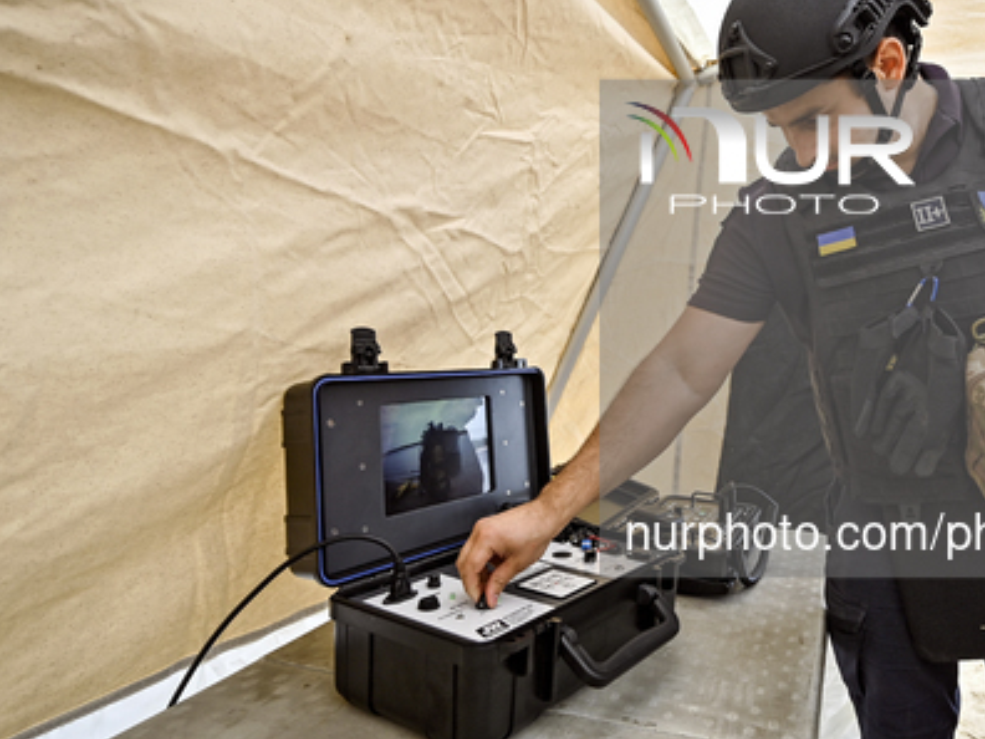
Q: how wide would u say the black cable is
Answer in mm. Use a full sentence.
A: The width of the black cable is 9 mm.
